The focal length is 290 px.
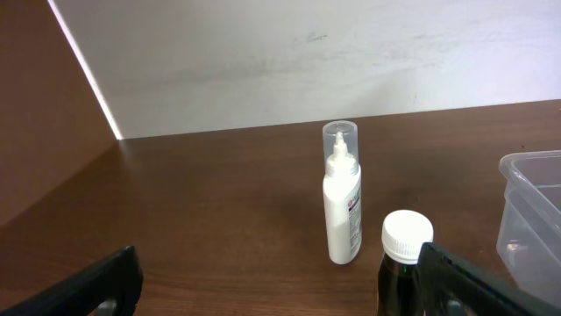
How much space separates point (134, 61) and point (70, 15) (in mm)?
153

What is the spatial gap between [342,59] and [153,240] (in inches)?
18.26

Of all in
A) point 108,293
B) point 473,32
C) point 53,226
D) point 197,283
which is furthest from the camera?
point 473,32

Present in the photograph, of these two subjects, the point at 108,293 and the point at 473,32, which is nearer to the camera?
the point at 108,293

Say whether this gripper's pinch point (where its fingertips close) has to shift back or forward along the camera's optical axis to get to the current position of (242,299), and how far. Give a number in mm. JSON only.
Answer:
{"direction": "forward", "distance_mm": 183}

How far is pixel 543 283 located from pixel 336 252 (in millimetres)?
162

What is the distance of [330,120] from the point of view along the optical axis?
0.64 m

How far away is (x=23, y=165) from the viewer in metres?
0.52

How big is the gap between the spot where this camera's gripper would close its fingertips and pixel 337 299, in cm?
20.0

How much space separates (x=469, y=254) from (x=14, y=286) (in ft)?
1.72

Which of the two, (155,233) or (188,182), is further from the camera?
(188,182)

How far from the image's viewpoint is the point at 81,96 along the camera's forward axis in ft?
2.13

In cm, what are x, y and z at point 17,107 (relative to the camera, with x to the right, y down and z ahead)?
(-48.1, -9.3, 51.4)

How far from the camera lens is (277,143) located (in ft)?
1.89

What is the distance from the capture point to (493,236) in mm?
293

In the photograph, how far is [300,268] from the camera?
0.986 ft

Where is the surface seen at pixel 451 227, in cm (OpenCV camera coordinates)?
(18.9, 7.7, 31.3)

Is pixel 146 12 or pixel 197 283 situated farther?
pixel 146 12

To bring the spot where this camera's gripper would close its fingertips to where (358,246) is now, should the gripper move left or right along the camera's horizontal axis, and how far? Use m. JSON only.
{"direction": "right", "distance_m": 0.081}

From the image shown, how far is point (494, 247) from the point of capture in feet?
0.92

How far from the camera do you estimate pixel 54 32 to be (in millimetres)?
595

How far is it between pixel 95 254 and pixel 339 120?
0.51m

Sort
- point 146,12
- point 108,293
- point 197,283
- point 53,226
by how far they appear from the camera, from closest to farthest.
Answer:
point 108,293
point 197,283
point 53,226
point 146,12

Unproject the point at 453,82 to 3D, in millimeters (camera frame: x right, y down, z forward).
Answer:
(341, -151, 557)

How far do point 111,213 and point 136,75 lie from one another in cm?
35.2

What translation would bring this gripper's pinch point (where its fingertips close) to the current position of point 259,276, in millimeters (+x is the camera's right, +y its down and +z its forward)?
(-22, 91, 204)

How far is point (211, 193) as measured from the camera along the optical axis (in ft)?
1.49
